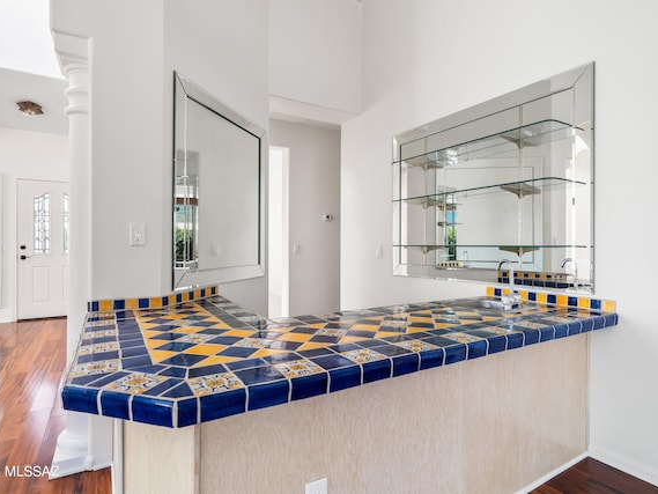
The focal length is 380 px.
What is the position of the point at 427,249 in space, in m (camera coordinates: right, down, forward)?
(0.77, 0.02, 2.99)

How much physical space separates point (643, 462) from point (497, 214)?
4.77 ft

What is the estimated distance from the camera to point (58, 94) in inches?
156

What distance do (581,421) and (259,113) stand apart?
9.09 ft

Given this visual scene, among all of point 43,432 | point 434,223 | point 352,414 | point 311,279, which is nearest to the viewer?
point 352,414

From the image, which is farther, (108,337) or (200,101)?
(200,101)

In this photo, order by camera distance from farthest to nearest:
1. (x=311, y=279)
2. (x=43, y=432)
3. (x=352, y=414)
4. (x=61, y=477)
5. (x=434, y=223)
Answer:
(x=311, y=279) → (x=434, y=223) → (x=43, y=432) → (x=61, y=477) → (x=352, y=414)

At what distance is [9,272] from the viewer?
522cm

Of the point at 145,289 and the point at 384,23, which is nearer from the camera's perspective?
the point at 145,289

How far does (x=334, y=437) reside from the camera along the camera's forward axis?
119 cm

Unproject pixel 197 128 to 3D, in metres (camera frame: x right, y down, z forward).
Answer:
(-0.75, -0.68, 2.19)

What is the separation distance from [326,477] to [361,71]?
11.1 feet

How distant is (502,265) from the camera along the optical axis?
7.87 feet

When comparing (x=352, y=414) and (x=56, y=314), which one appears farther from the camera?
(x=56, y=314)

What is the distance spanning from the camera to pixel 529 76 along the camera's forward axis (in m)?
2.26

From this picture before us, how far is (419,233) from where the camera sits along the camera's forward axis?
3.06m

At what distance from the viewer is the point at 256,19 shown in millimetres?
2812

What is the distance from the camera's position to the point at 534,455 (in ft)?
5.67

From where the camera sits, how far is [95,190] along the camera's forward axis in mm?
1810

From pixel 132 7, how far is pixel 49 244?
4.89 m

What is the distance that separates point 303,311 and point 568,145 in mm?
3444

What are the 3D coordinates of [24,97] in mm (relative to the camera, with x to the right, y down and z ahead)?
(-3225, -1583, 4066)

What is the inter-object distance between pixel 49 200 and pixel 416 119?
5.33m
